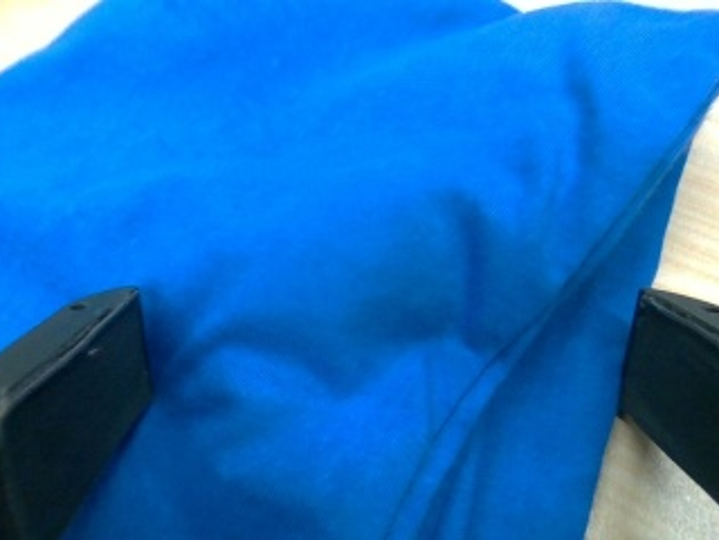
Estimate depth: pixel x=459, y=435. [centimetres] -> approx. 7.8 centimetres
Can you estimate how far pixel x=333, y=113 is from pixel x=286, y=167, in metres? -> approx. 0.017 metres
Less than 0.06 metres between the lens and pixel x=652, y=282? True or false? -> false
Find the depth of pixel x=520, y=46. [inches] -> approx. 4.2 inches
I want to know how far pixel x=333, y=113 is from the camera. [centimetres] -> approx. 9.7 centimetres
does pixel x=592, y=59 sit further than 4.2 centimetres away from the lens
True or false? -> true
